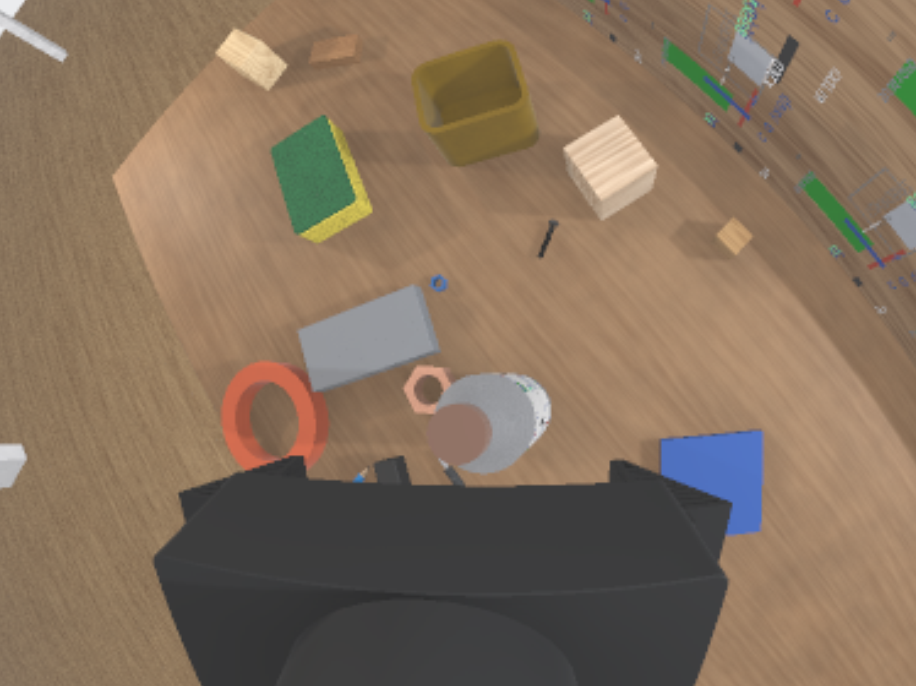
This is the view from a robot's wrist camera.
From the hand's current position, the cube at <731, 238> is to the right.
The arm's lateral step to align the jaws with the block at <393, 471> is 66 mm left.
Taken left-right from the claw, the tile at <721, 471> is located 198 mm right.
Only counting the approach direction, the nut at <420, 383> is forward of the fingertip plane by 258 mm.
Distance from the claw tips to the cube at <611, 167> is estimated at 285 mm.
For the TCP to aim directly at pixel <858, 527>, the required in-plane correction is 336 mm right and 156 mm down.
